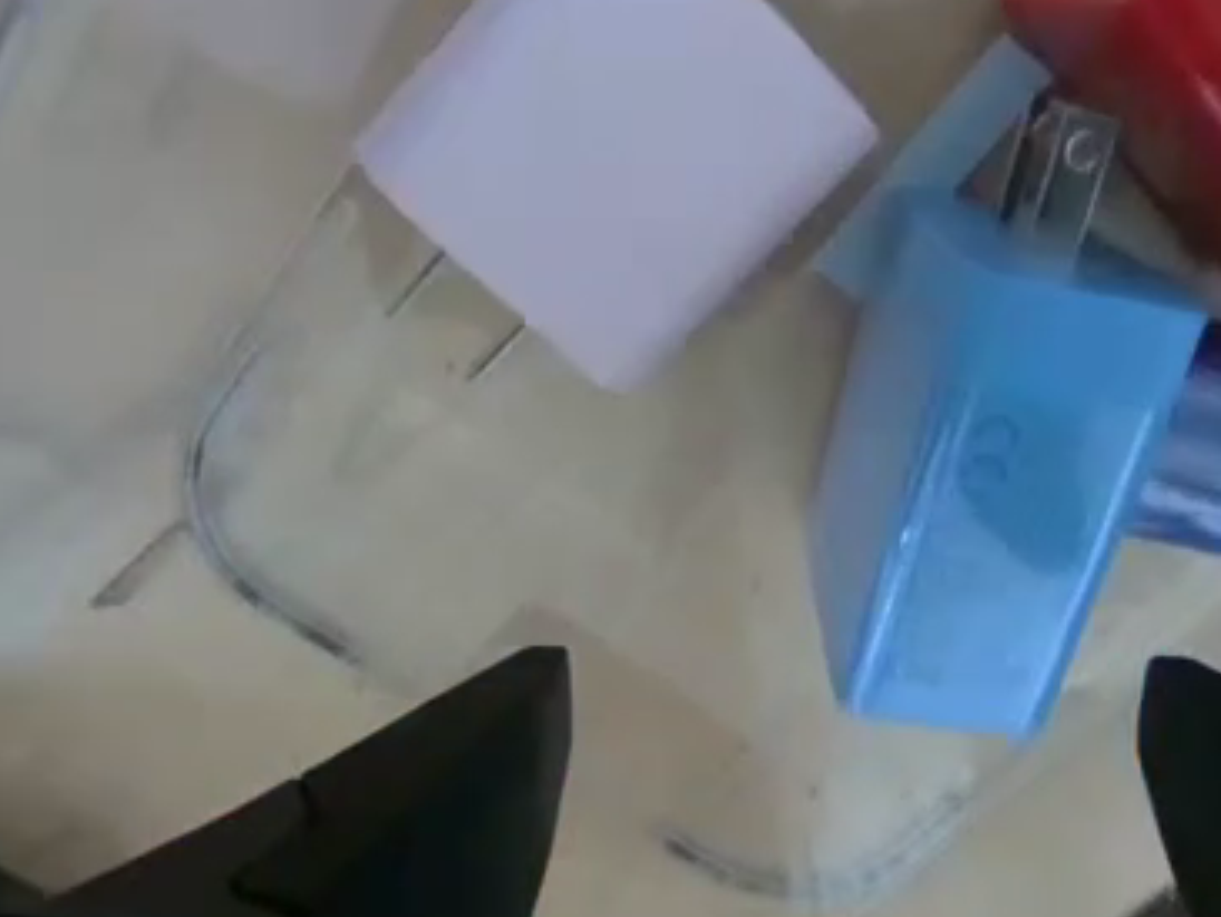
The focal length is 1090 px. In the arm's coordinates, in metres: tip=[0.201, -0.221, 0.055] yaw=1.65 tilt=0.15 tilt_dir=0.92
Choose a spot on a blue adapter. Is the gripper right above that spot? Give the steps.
Blue adapter: pixel (975, 500)
Going straight down, the gripper lands at: (770, 457)
Offset right in the image: about 0.015 m
Offset up in the image: about 0.015 m (measured parallel to the ground, though from here the point appears below the landing spot)
Image right, in the arm's axes = (cos(yaw), sin(yaw)) = (cos(1.65), sin(1.65)) = (-0.079, 0.997)
Image up, in the arm's axes = (-sin(yaw), cos(yaw)) = (-0.997, -0.079)
Move = offset right * image right + offset up * image up = 0.015 * (-0.079, 0.997) + 0.015 * (-0.997, -0.079) = (-0.016, 0.014) m
Goal = tip + move = (0.201, -0.221) + (-0.016, 0.014) = (0.185, -0.207) m
Distance to move = sqrt((-0.016)^2 + 0.014^2) = 0.021 m
Lined up (within 0.02 m)? 0.021 >= 0.02, so no
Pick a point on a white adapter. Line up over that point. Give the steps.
White adapter: pixel (613, 132)
Going straight down, the gripper lands at: (770, 457)
Offset right in the image: about -0.021 m
Offset up in the image: about 0.051 m
Image right, in the arm's axes = (cos(yaw), sin(yaw)) = (cos(1.65), sin(1.65)) = (-0.079, 0.997)
Image up, in the arm's axes = (-sin(yaw), cos(yaw)) = (-0.997, -0.079)
Move = offset right * image right + offset up * image up = -0.021 * (-0.079, 0.997) + 0.051 * (-0.997, -0.079) = (-0.049, -0.025) m
Goal = tip + move = (0.201, -0.221) + (-0.049, -0.025) = (0.152, -0.246) m
Distance to move = sqrt((-0.049)^2 + (-0.025)^2) = 0.055 m
Lined up already (within 0.02 m)? 0.055 >= 0.02, so no
